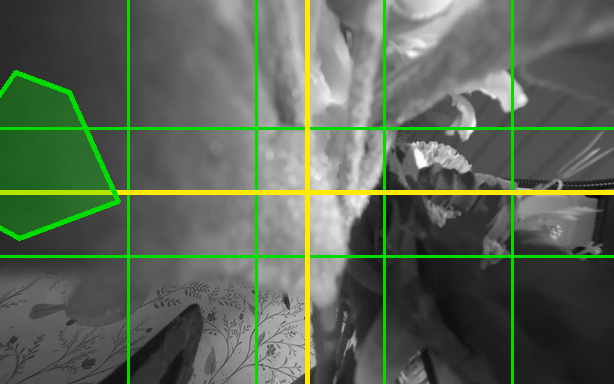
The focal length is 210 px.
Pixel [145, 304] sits 31 centimetres from the camera.
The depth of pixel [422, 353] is 8 centimetres.
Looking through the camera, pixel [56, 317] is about 26 centimetres away.
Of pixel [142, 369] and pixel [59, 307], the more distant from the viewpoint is pixel [59, 307].
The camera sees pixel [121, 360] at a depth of 26 centimetres.
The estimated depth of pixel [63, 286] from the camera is 29 centimetres.
